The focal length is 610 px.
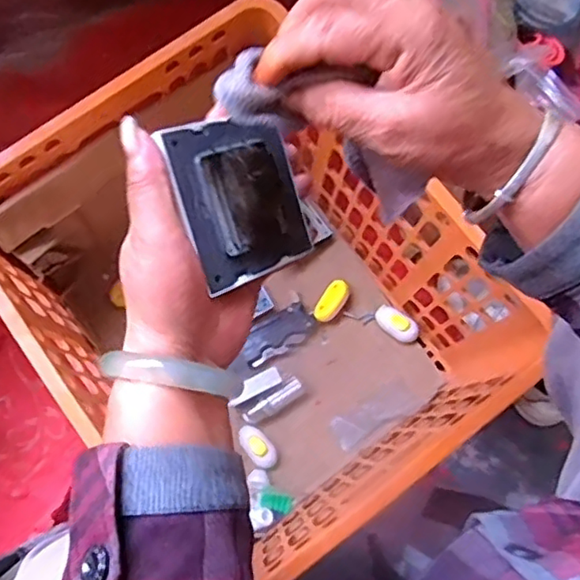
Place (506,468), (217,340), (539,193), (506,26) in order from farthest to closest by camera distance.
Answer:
(506,468), (506,26), (217,340), (539,193)

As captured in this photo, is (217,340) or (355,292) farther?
(355,292)

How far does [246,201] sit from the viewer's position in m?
0.32

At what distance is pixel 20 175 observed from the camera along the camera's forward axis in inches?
23.27

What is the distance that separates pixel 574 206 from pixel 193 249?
0.584ft

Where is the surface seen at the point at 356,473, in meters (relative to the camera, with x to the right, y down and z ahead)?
(0.070, 0.195, 0.651)

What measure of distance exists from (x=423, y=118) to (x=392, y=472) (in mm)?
365

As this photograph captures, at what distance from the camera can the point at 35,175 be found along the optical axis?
602 mm

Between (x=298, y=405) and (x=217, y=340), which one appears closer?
(x=217, y=340)

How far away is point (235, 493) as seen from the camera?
299mm

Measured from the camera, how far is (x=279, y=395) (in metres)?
0.78

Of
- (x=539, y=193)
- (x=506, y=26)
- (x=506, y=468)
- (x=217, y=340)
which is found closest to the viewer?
(x=539, y=193)

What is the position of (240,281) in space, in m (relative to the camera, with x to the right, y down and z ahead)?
(-0.027, -0.004, 0.328)

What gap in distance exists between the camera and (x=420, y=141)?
273 millimetres

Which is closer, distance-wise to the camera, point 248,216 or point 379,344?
point 248,216

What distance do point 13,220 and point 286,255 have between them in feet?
1.26

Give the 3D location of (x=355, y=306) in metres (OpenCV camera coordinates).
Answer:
(0.087, 0.023, 0.830)

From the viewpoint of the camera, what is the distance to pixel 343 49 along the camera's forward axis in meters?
0.26

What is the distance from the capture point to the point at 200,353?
0.31 m

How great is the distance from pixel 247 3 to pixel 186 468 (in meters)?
0.50

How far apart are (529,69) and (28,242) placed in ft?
1.93

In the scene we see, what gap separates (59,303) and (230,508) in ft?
1.75

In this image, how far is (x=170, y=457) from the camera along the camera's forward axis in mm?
280
